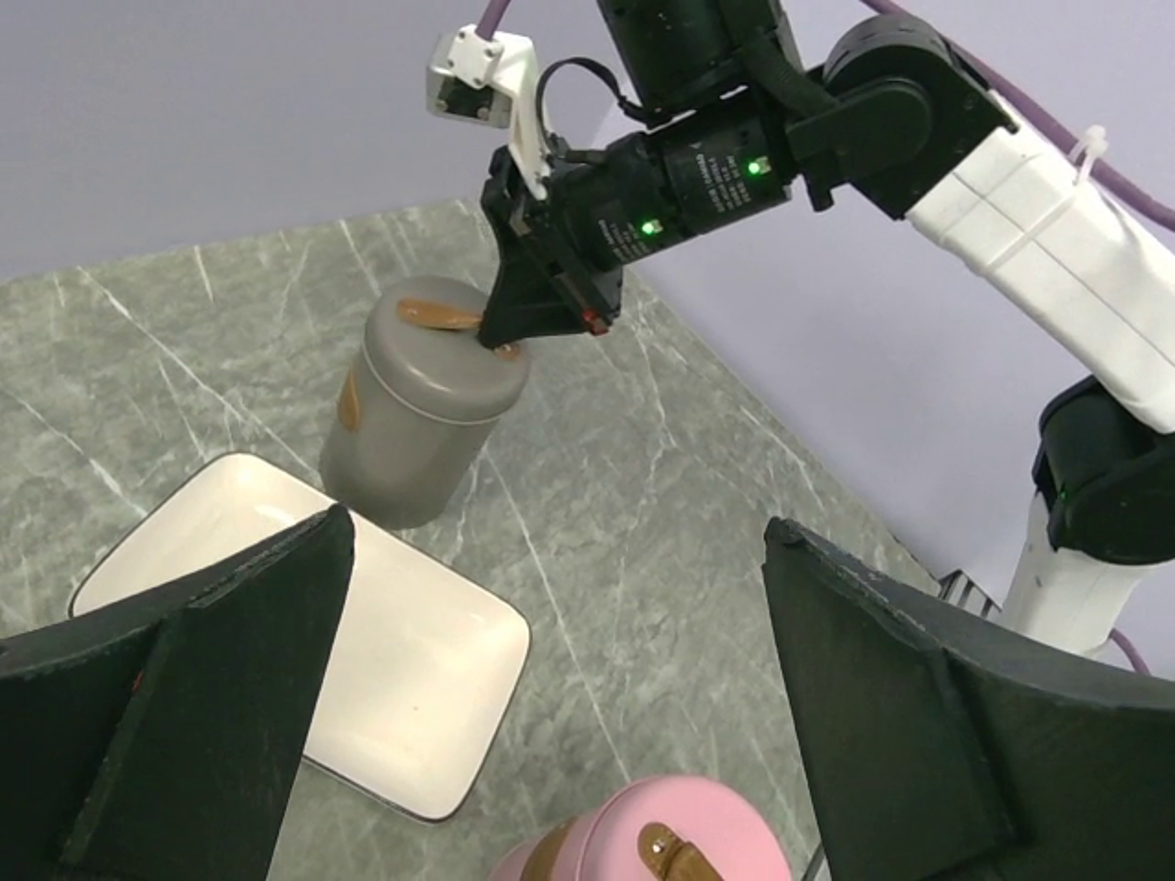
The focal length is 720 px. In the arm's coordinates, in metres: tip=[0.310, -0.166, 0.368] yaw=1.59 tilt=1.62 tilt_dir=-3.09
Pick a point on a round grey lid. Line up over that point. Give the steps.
Round grey lid: pixel (437, 371)
Where the gripper would land: (292, 877)
Gap right in the image ≈ -0.006 m (measured parallel to the ground, though from here the point appears right of the landing spot)
Gap up in the image ≈ 0.238 m
Image right, in the arm's axes = (cos(yaw), sin(yaw)) = (cos(1.59), sin(1.59)) = (-0.019, 1.000)
Image up, in the arm's axes = (-sin(yaw), cos(yaw)) = (-1.000, -0.019)
Move = gap right · image right + gap up · image up = -0.006 · (-0.019, 1.000) + 0.238 · (-1.000, -0.019) = (-0.238, -0.011) m
Target = tip + move = (0.310, -0.166) + (-0.238, -0.011) = (0.072, -0.177) m
Length of the move = √((-0.238)² + (-0.011)²) = 0.238 m
Lined up before moving (within 0.02 m)? 0.238 ≥ 0.02, so no
